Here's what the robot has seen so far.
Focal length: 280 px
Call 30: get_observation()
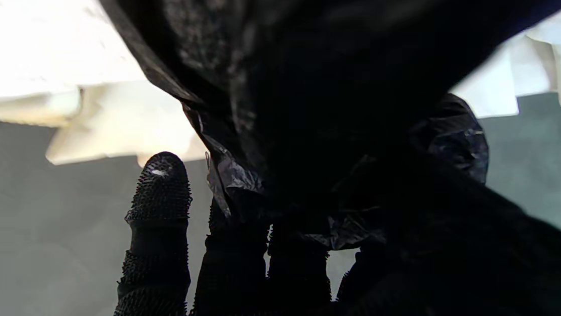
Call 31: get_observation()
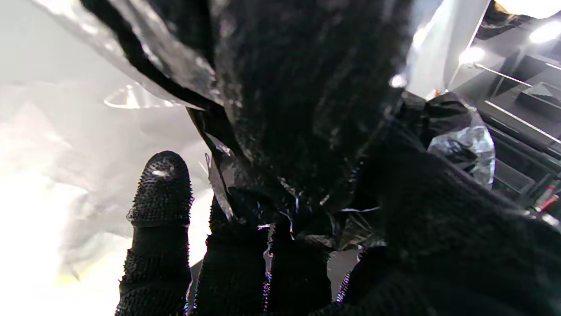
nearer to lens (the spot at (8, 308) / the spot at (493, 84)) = spot at (8, 308)
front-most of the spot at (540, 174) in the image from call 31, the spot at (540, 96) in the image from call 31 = spot at (540, 174) in the image from call 31
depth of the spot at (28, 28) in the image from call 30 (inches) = 7.4
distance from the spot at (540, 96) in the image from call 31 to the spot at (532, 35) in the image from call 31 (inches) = 75.7
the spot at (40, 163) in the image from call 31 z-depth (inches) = 15.7
